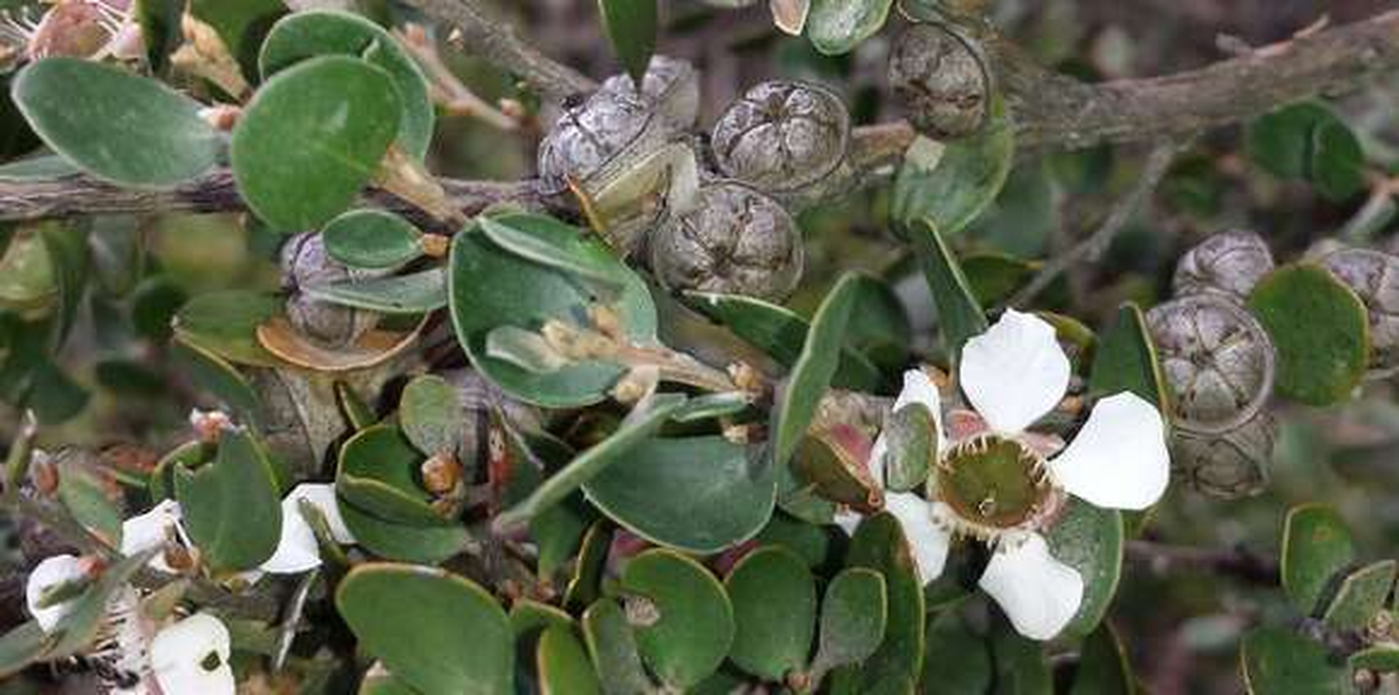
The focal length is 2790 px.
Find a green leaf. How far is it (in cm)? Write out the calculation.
Location: (116, 121)
Edges: (15, 83), (215, 162)
Apparent size = √((215 - 15)² + (162 - 83)²) = 215 px
True size ≈ 1.1 cm
Distance = focal length × true size / apparent size = 2790 × 1.1 / 215 = 14.3 cm
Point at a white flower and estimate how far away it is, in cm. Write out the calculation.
Location: (1021, 469)
Edges: (997, 602), (1048, 324)
Apparent size = √((1048 - 997)² + (602 - 324)²) = 283 px
True size ≈ 1.6 cm
Distance = focal length × true size / apparent size = 2790 × 1.6 / 283 = 15.8 cm
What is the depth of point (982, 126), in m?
0.184
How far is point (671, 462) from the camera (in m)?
0.155
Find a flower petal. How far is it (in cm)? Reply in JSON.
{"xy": [1014, 372], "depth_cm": 16.0}
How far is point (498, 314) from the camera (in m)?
0.150
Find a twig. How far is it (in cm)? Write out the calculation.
Location: (1105, 228)
Edges: (1009, 305), (1178, 148)
Apparent size = √((1178 - 1009)² + (305 - 148)²) = 231 px
True size ≈ 1.7 cm
Distance = focal length × true size / apparent size = 2790 × 1.7 / 231 = 20.5 cm
